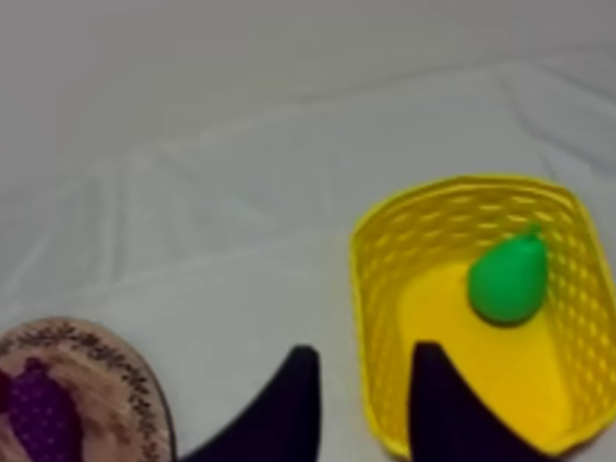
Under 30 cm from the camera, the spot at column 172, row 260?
no

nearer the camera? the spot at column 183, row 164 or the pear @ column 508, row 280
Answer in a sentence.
Between the spot at column 183, row 164 and the pear @ column 508, row 280, the lens is nearest to the pear @ column 508, row 280.

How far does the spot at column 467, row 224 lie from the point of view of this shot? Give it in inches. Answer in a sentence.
Measured from the camera, the spot at column 467, row 224 is 18.6 in away.

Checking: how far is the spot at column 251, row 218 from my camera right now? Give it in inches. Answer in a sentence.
The camera is separated from the spot at column 251, row 218 by 23.4 in.

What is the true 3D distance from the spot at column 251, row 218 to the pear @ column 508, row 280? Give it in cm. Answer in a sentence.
In the real scene, the spot at column 251, row 218 and the pear @ column 508, row 280 are separated by 26.9 cm, point to point.

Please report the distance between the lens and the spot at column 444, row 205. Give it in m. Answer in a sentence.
Measured from the camera, the spot at column 444, row 205 is 0.454 m away.

